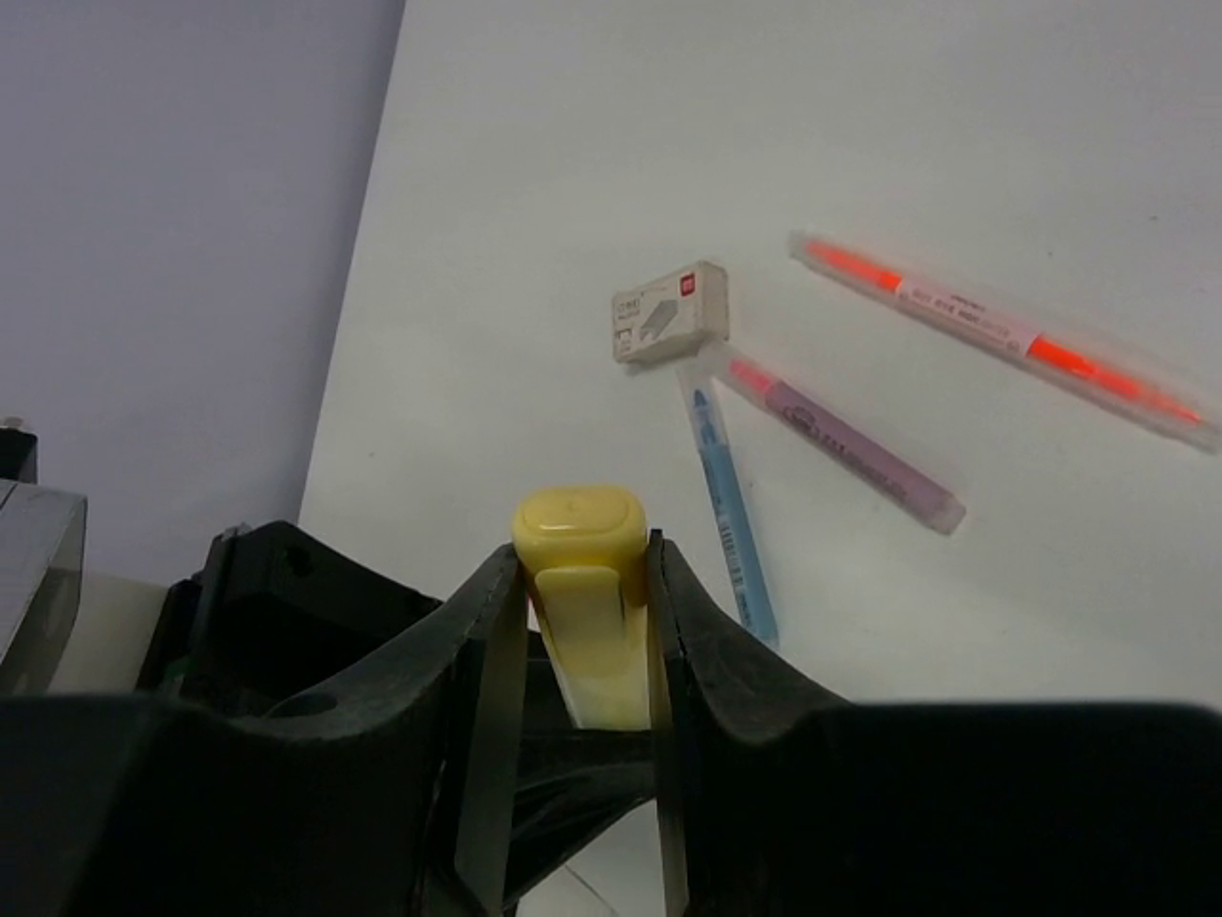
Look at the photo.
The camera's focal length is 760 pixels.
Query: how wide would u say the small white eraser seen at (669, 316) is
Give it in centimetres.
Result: ~3.3 centimetres
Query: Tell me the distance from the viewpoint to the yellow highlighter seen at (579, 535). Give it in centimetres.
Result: ~12.6 centimetres
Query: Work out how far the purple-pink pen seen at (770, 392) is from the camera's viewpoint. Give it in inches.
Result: ~10.9 inches
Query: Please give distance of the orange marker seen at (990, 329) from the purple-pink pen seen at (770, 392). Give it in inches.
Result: ~3.1 inches
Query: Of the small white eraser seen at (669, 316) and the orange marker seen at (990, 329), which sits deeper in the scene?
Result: the small white eraser
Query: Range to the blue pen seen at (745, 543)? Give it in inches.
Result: ~11.1 inches
